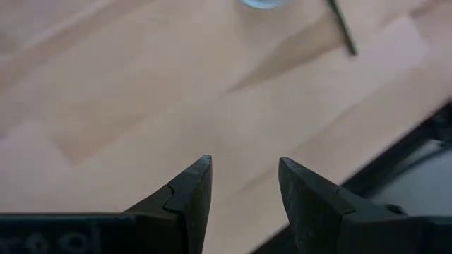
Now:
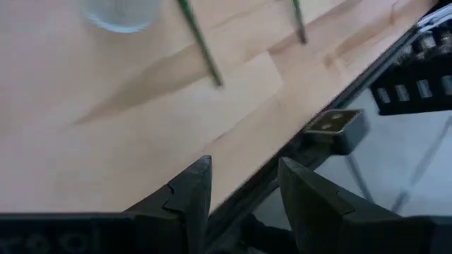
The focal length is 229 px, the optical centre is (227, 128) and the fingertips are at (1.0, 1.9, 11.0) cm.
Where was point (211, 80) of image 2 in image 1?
[345, 50]
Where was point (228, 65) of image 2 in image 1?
[363, 32]
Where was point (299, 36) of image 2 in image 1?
out of view
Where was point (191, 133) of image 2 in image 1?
[322, 104]
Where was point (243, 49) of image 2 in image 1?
[380, 13]
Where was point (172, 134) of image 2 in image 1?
[305, 105]
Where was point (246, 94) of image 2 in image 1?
[381, 62]
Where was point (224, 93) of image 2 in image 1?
[358, 62]
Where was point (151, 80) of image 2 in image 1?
[288, 52]
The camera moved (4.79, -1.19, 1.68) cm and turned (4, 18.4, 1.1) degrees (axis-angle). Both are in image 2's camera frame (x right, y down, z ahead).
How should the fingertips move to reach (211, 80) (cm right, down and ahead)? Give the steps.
In image 1: (345, 50)
Lens distortion: small
Without the rotation = (345, 50) rotated by (-4, -18.4, -1.1) degrees = (260, 73)
Parallax in x = 260 - 211 = 49 px
Pixels from centre = 260 - 227 = 33 px
Depth = (focal length * move right - pixels from centre * move ahead) / parallax = (229 * 4.79 - 33 * 1.68) / 49 = (1096.91 - 55.44) / 49 = 1041.47 / 49 = 21.3 cm
Right of the camera = (x - centre x) * depth / focal length = (211 - 227) * 21.3 / 229 = -1.5 cm
Down from the camera = (y - centre y) * depth / focal length = (80 - 128) * 21.3 / 229 = -4.5 cm
Offset = (right, down, depth) - fingertips = (-1.5, -4.5, 21.3) - (1.0, 1.9, 11.0) = (-2.5, -6.4, 10.3) cm
Between the fingers? no
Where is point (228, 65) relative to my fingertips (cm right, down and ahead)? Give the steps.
In image 1: (363, 32)
Lens distortion: small
Without the rotation = (363, 32) rotated by (-4, -18.4, -1.1) degrees = (274, 59)
Parallax in x = 274 - 228 = 46 px
Pixels from centre = 274 - 227 = 47 px
Depth = (focal length * move right - pixels from centre * move ahead) / parallax = (229 * 4.79 - 47 * 1.68) / 46 = (1096.91 - 78.96) / 46 = 1017.95 / 46 = 22.1 cm
Right of the camera = (x - centre x) * depth / focal length = (228 - 227) * 22.1 / 229 = 0.1 cm
Down from the camera = (y - centre y) * depth / focal length = (65 - 128) * 22.1 / 229 = -6.1 cm
Offset = (right, down, depth) - fingertips = (0.1, -6.1, 22.1) - (1.0, 1.9, 11.0) = (-0.9, -8.0, 11.1) cm
Between the fingers? no
